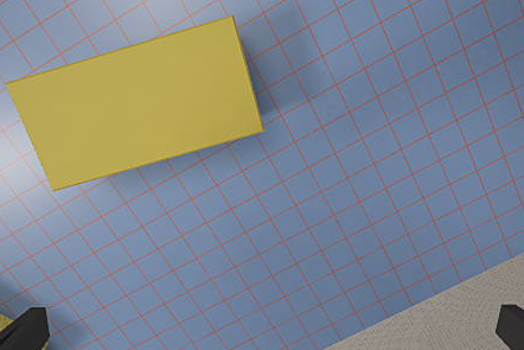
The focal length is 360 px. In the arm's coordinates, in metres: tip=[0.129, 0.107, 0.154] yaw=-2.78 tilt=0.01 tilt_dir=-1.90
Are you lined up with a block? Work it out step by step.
Block: pixel (139, 103)
Going straight down, the gripper lands at: (248, 170)
Error right in the picture ≈ -0.048 m
Error up in the picture ≈ 0.043 m
Picture right, in the arm's axes = (cos(yaw), sin(yaw)) = (cos(-2.78), sin(-2.78)) = (-0.935, -0.354)
Picture up, in the arm's axes = (-sin(yaw), cos(yaw)) = (0.354, -0.935)
Move = error right × picture right + error up × picture up = -0.048 × (-0.935, -0.354) + 0.043 × (0.354, -0.935) = (0.060, -0.023) m
Target = tip + move = (0.129, 0.107) + (0.060, -0.023) = (0.189, 0.084) m
Distance to move = √(0.060² + (-0.023)²) = 0.064 m
Lined up (within 0.02 m)? 0.064 ≥ 0.02, so no
